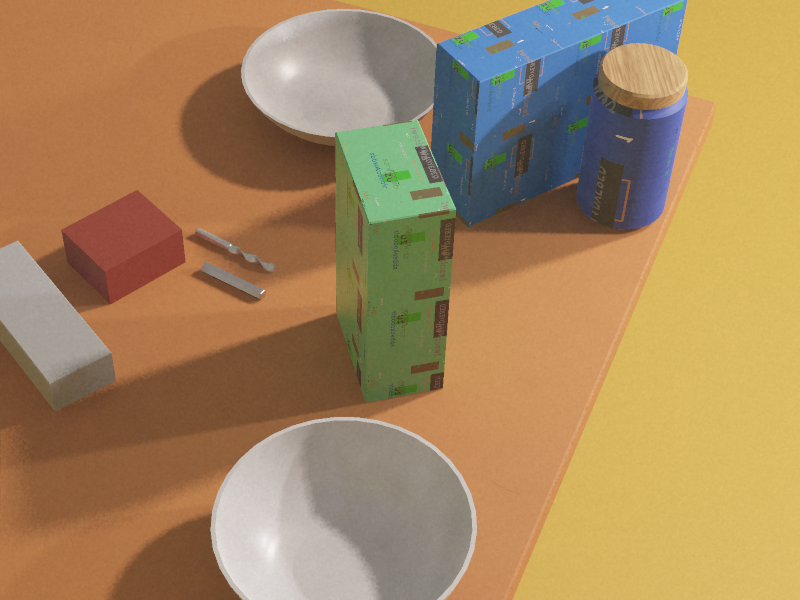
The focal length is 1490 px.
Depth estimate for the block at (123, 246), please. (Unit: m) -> 1.15 m
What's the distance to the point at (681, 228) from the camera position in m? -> 2.28 m
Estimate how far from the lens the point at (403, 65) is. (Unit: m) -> 1.35 m
